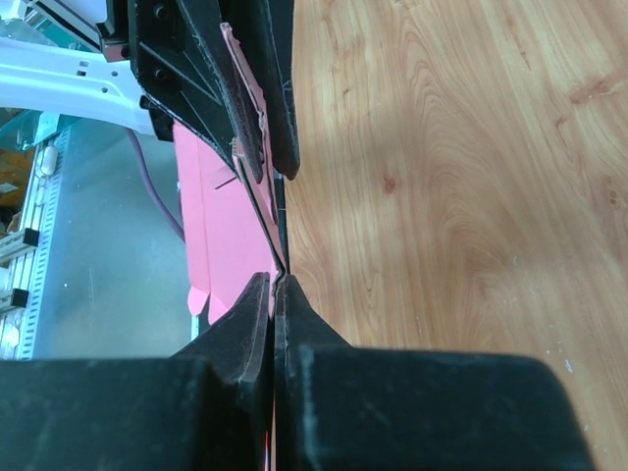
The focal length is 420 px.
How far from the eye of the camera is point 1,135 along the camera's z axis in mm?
773

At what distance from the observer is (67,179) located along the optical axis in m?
0.72

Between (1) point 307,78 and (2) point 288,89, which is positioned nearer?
(2) point 288,89

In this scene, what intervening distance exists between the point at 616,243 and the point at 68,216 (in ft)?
2.39

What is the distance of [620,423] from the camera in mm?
279

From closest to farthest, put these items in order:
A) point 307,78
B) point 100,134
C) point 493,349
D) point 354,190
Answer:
point 493,349, point 354,190, point 307,78, point 100,134

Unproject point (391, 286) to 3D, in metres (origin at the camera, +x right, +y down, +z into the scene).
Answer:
(0.066, 0.044, 0.375)

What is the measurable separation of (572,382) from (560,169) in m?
0.15

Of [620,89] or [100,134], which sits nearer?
[620,89]

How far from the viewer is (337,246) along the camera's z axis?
1.356 feet

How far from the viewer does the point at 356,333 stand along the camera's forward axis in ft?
1.24

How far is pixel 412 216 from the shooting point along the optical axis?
0.39 m

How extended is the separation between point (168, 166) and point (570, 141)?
1.530 feet

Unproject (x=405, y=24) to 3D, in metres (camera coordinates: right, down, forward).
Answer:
(0.096, -0.225, 0.455)

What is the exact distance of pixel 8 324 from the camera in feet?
2.18

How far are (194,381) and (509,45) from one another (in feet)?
1.44

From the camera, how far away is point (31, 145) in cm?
81.3

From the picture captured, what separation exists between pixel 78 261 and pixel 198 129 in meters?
0.55

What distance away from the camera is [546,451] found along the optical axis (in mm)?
31

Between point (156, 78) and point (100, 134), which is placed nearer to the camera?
point (156, 78)

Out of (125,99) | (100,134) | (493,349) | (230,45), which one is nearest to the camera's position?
(230,45)

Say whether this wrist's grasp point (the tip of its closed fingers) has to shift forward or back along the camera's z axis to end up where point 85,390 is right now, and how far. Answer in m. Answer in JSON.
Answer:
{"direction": "back", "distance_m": 0.117}

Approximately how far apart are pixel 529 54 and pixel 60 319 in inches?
26.38

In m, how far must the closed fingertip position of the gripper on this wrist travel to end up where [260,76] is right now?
0.09

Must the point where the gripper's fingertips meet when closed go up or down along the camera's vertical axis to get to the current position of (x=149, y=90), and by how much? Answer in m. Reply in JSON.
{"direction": "up", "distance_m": 0.084}

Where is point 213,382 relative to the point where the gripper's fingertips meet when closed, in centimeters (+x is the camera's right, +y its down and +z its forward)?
(1.1, -0.3, -10.9)

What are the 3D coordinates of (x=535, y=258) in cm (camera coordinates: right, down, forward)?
(16.3, 1.7, 32.9)
